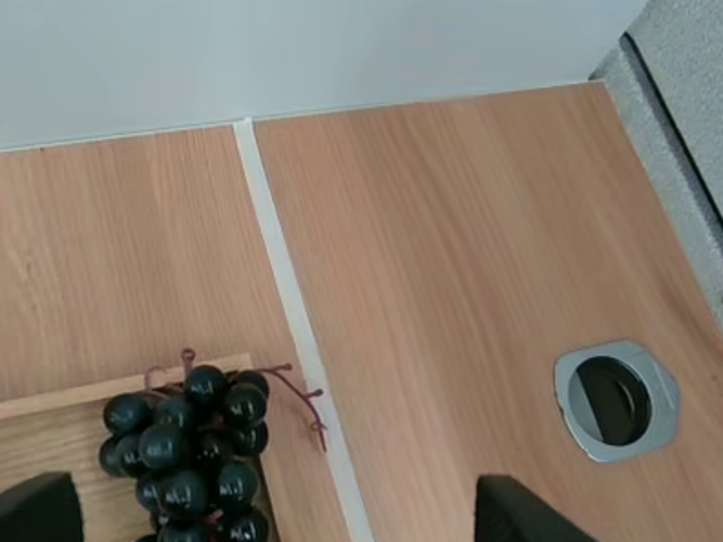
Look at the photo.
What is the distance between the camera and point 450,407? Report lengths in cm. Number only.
40.1

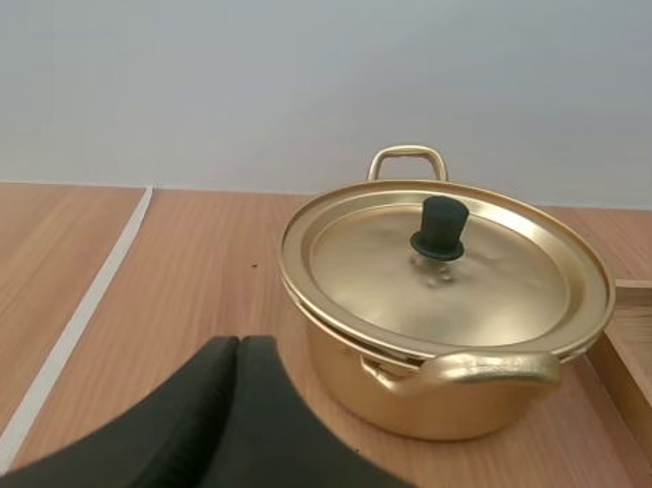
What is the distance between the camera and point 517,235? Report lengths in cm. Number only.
31.9

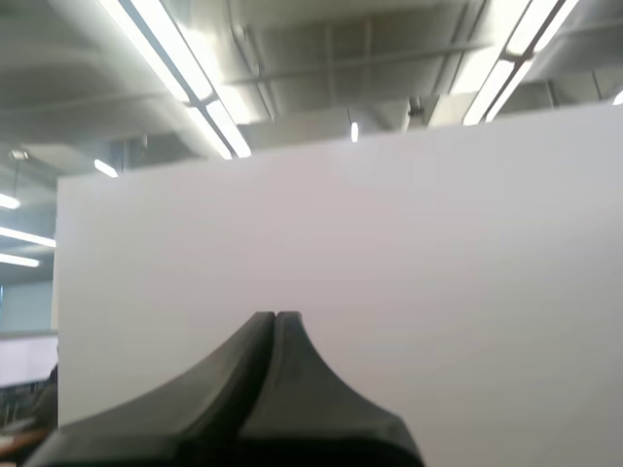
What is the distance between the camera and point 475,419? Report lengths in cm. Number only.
55.9

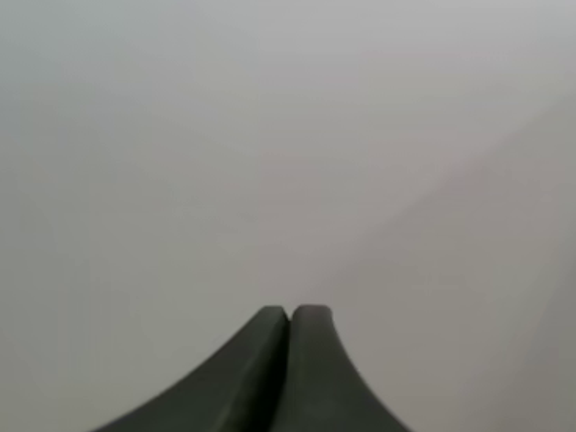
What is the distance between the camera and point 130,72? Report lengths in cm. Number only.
41.8

